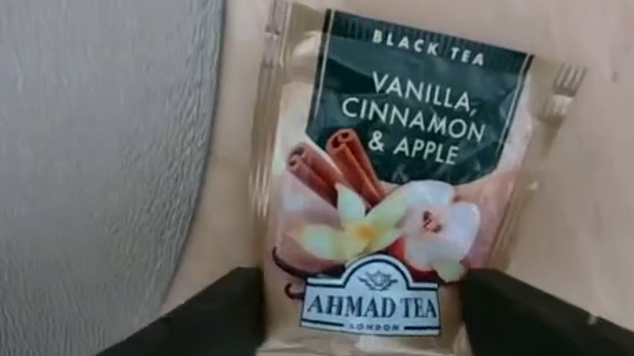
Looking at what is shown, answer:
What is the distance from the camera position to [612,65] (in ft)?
0.258

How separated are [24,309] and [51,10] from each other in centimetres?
6.3

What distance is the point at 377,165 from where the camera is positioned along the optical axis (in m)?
0.080

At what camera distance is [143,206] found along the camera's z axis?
0.088 meters

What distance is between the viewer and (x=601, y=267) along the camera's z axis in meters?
0.089

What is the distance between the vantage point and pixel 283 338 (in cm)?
8.8

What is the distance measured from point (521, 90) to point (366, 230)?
1.45 inches

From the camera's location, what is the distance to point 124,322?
0.313 ft

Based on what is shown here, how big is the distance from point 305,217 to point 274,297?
1.8cm

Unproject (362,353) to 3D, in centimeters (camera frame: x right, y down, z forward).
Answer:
(0.9, 3.6, 8.8)

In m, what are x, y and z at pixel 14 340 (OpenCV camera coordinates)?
(-0.068, 0.037, 0.097)

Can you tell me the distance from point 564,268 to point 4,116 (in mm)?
114

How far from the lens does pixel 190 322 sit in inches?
2.78

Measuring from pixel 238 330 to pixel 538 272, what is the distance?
0.061 meters

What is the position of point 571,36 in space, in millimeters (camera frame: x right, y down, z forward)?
(44, -25, 77)

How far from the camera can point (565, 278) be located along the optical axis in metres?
0.090

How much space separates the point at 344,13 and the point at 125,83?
0.135ft

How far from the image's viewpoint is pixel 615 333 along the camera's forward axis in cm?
6.7
